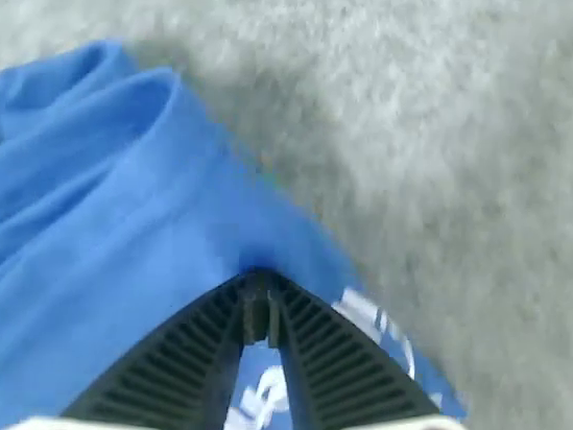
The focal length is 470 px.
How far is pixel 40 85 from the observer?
13.9 centimetres

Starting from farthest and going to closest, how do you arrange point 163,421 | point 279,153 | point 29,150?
1. point 279,153
2. point 29,150
3. point 163,421

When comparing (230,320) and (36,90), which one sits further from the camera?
(36,90)

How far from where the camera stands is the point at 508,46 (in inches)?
5.93

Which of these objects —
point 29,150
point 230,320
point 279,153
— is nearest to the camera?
point 230,320

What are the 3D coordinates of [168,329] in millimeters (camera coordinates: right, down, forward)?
(-26, 25, 105)

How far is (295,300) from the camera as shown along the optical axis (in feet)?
0.392

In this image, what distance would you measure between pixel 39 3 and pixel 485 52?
0.138m

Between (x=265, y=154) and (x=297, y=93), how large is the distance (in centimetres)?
2.2

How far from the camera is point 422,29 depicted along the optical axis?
0.484 feet

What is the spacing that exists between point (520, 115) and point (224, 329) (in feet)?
0.395

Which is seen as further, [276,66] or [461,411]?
[461,411]

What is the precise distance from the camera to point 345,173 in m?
0.157

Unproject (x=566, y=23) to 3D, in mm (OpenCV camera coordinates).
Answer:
(91, -62, 150)

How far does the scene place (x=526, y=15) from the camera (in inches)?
5.85

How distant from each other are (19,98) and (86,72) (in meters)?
0.021

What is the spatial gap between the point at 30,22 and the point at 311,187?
0.098m

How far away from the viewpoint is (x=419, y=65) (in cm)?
15.0

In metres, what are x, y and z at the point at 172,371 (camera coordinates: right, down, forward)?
(-0.022, 0.030, 0.093)

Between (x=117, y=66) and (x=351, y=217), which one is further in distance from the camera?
(x=351, y=217)

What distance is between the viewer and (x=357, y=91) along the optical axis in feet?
0.494

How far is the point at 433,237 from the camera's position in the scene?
0.165 m

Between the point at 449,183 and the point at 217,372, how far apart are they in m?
0.104
